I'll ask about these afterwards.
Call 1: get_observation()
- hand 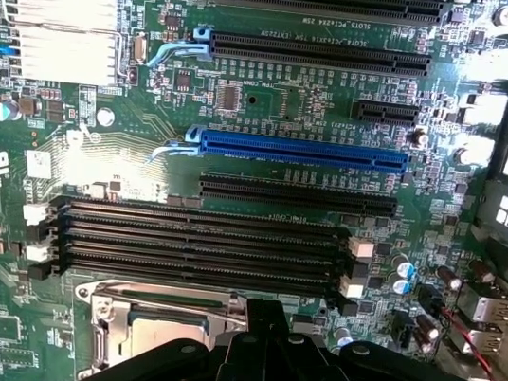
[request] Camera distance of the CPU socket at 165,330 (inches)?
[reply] 7.4
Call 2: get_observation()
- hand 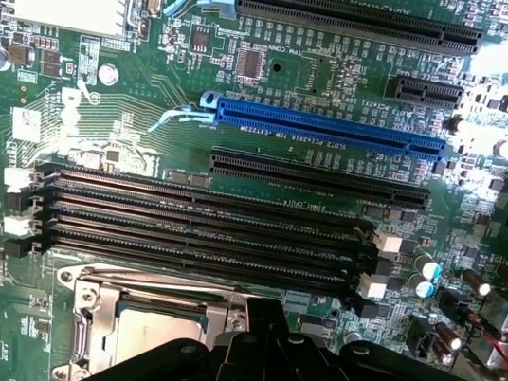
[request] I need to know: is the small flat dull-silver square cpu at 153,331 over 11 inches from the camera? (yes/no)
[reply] No.
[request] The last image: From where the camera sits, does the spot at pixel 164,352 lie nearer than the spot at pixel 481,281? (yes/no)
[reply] Yes.
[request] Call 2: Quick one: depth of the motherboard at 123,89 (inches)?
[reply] 5.8
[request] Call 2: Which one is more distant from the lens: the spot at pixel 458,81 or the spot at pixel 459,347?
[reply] spot at pixel 459,347
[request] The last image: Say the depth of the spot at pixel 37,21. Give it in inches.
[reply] 5.3
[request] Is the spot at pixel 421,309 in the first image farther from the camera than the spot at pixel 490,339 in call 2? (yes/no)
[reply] Yes.
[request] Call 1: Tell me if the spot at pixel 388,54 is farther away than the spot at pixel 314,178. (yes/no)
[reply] No.
